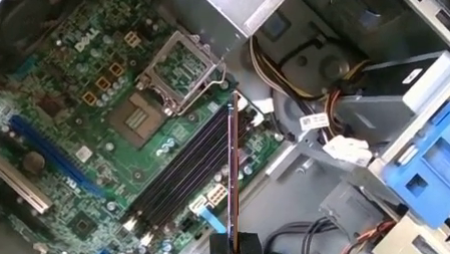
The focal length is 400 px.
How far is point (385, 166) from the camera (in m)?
0.240
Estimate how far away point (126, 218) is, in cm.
36.3
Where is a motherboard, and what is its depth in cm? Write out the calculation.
Pixel: (95, 147)
Endpoints: (25, 239), (205, 47)
Apparent size = √((205 − 25)² + (239 − 47)²) = 263 px
True size ≈ 24.9 cm
Distance = focal length × true size ÷ apparent size = 400 × 24.9 ÷ 263 = 37.9 cm
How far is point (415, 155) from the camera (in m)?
0.235
